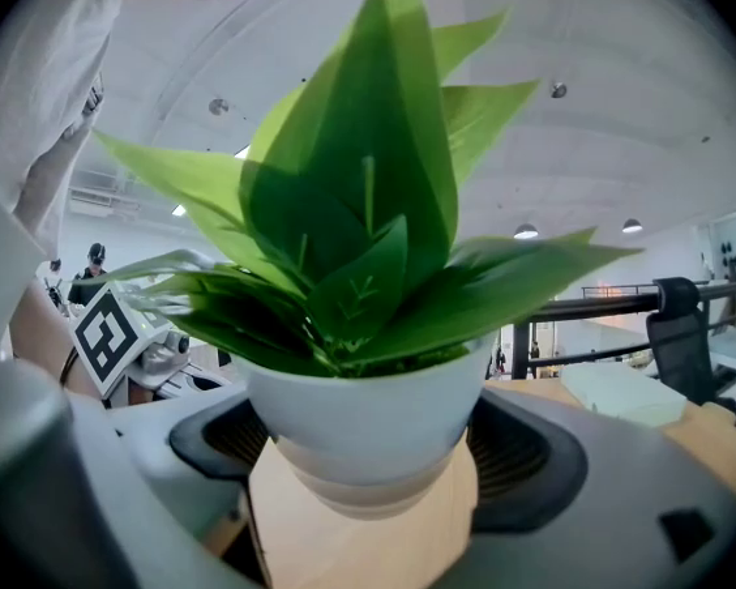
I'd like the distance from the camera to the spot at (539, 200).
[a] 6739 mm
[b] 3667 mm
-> b
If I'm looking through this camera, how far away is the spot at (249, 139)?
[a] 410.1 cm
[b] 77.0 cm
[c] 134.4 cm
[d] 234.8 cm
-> d
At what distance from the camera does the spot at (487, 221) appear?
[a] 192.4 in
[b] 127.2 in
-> a
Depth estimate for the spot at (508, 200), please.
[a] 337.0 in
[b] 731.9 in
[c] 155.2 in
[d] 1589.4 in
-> c
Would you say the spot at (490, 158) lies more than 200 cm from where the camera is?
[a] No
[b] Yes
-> b
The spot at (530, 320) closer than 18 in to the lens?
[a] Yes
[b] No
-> b
